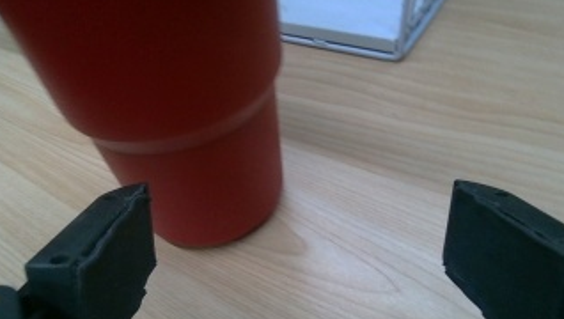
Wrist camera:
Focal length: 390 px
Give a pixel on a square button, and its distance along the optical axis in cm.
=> Square button not visible
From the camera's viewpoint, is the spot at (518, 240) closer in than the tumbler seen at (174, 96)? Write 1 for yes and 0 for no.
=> 1
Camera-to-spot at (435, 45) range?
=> 27.7 centimetres
